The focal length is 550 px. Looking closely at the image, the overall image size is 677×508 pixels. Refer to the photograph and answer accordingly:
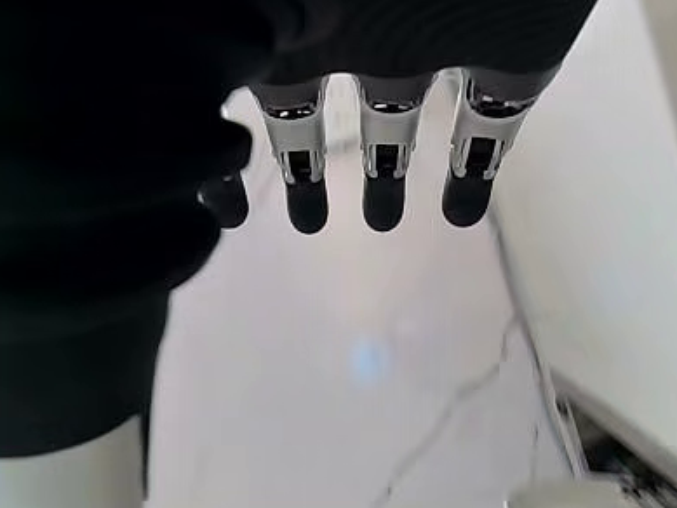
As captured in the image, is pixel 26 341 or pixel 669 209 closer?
pixel 26 341

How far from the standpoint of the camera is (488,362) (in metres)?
0.739

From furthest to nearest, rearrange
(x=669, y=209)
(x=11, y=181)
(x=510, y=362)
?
1. (x=510, y=362)
2. (x=669, y=209)
3. (x=11, y=181)

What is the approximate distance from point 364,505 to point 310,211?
662 millimetres

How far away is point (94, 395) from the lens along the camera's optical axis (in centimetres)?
6.2

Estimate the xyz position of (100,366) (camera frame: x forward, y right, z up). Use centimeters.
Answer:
(6.1, -2.7, -1.3)

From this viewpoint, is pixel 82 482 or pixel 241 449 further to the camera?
pixel 241 449

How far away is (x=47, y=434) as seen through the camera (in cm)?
6.1

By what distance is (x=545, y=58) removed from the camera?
90 mm

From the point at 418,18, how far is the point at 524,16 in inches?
0.58

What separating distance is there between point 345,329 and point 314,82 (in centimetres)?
66.3

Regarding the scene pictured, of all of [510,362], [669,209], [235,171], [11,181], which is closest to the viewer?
[11,181]

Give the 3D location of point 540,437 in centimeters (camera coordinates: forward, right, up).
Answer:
(72.6, 27.3, -24.9)

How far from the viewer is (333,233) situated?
771 mm

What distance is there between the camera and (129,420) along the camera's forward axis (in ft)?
0.225

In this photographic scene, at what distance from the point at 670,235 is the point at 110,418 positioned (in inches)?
11.60

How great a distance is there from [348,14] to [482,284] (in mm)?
696

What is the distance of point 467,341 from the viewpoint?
29.27 inches

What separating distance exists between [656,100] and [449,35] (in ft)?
0.735

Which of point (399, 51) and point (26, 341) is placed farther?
point (399, 51)

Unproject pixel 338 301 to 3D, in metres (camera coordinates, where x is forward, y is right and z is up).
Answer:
(0.769, -0.001, -0.069)

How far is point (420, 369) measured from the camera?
0.752 meters

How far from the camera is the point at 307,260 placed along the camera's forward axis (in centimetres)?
77.5
